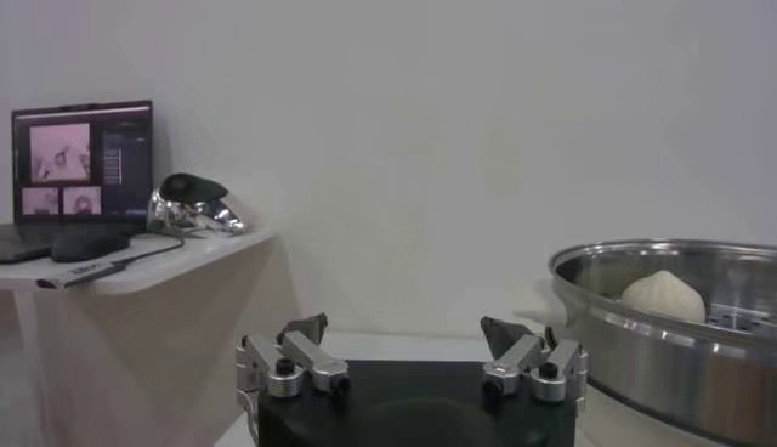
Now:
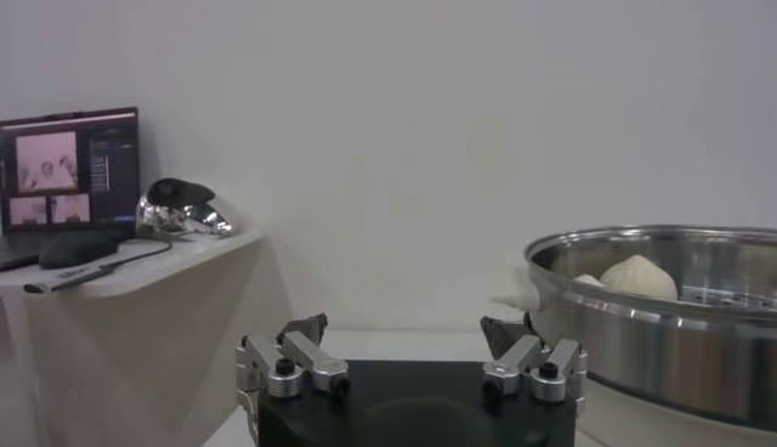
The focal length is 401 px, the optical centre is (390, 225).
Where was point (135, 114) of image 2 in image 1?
[149, 108]
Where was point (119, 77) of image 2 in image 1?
[135, 70]
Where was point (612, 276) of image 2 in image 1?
[637, 291]
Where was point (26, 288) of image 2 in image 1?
[39, 283]
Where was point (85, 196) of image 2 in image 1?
[97, 188]
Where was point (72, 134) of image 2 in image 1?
[86, 125]
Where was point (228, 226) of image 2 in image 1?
[240, 224]
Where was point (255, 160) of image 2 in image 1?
[268, 158]
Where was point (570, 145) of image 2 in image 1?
[590, 152]
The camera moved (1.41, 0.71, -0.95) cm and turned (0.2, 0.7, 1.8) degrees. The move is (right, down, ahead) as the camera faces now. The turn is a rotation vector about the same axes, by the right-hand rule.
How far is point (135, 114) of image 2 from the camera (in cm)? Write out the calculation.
Match in image 1: (149, 108)
Lens distortion: small
With the camera's turn undone = (149, 108) rotated by (-0.2, -0.7, -1.8) degrees = (139, 116)
Parallax in x = 139 - 135 = 4 px, too small to triangulate
Depth ≈ 79.5 cm
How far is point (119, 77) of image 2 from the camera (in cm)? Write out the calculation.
Match in image 1: (135, 70)
Lens distortion: small
With the camera's turn undone = (135, 70) rotated by (-0.2, -0.7, -1.8) degrees = (124, 79)
Parallax in x = 124 - 119 = 5 px, too small to triangulate
Depth ≈ 81.4 cm
